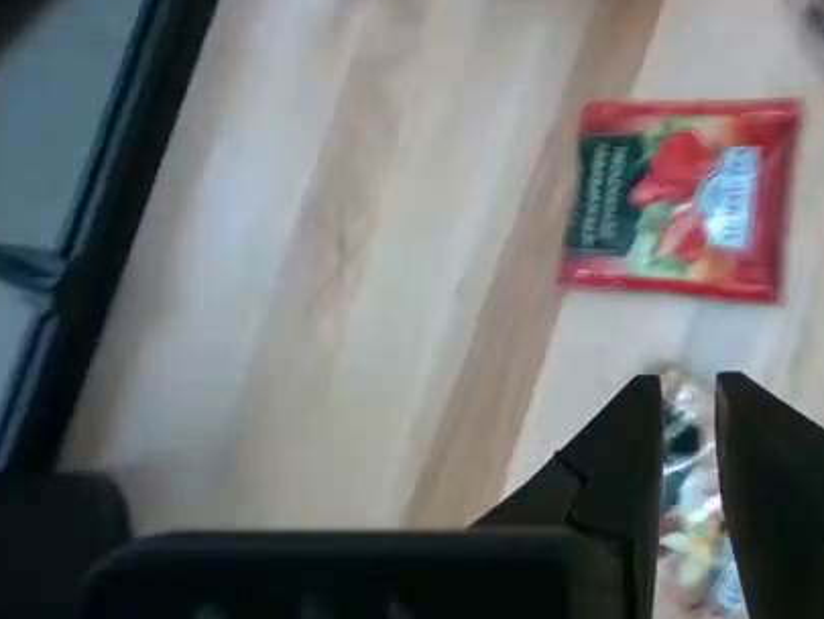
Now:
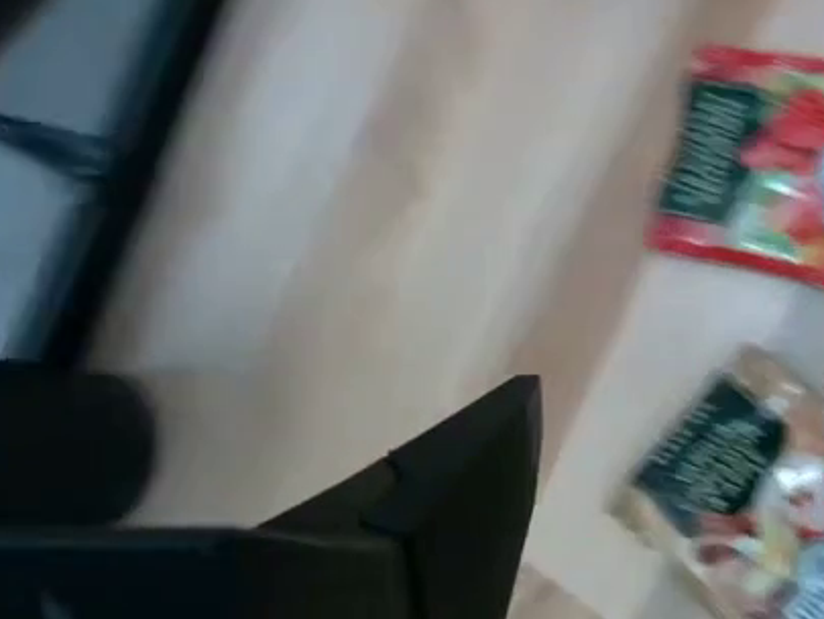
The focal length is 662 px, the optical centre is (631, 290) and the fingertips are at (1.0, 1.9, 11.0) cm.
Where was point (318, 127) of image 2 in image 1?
[262, 215]
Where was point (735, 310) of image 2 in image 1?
[642, 329]
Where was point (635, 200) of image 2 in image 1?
[548, 243]
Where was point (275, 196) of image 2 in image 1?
[229, 283]
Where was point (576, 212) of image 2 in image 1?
[499, 260]
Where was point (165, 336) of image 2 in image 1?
[135, 429]
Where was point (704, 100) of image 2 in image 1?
[598, 150]
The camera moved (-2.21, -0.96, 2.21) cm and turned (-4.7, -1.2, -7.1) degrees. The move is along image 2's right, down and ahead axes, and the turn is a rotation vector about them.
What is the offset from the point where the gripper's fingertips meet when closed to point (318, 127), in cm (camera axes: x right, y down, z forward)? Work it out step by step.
Match in image 1: (262, 215)
Lens distortion: small
With the camera's turn undone = (262, 215) rotated by (4.7, 1.2, 7.1) degrees = (290, 116)
Shift in x = 290 − 318 = -28 px
Pixels from centre = 290 − 631 = -341 px
Depth = (focal length × move right − pixels from centre × move ahead) ÷ shift = (662 × (-2.21) − (-341) × 2.21) ÷ (-28) = (-1463.02 − (-753.61)) ÷ (-28) = -709.41 ÷ (-28) = 25.3 cm
Right of the camera = (x − centre x) × depth ÷ focal length = (318 − 631) × 25.3 ÷ 662 = -12.0 cm
Down from the camera = (y − centre y) × depth ÷ focal length = (127 − 290) × 25.3 ÷ 662 = -6.2 cm
Offset = (right, down, depth) − fingertips = (-12.0, -6.2, 25.3) − (1.0, 1.9, 11.0) = (-13.0, -8.1, 14.3) cm
Is that point where the fingertips would close? no
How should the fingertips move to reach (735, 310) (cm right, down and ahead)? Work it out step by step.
Match in image 1: (642, 329)
Lens distortion: small
With the camera's turn undone = (642, 329) rotated by (4.7, 1.2, 7.1) degrees = (654, 277)
Shift in x = 654 − 735 = -81 px
Pixels from centre = 654 − 631 = 23 px
Depth = (focal length × move right − pixels from centre × move ahead) ÷ shift = (662 × (-2.21) − 23 × 2.21) ÷ (-81) = (-1463.02 − 50.83) ÷ (-81) = -1513.85 ÷ (-81) = 18.7 cm
Right of the camera = (x − centre x) × depth ÷ focal length = (735 − 631) × 18.7 ÷ 662 = 2.9 cm
Down from the camera = (y − centre y) × depth ÷ focal length = (310 − 290) × 18.7 ÷ 662 = 0.6 cm
Offset = (right, down, depth) − fingertips = (2.9, 0.6, 18.7) − (1.0, 1.9, 11.0) = (1.9, -1.3, 7.7) cm
Is that point where the fingertips would close? no
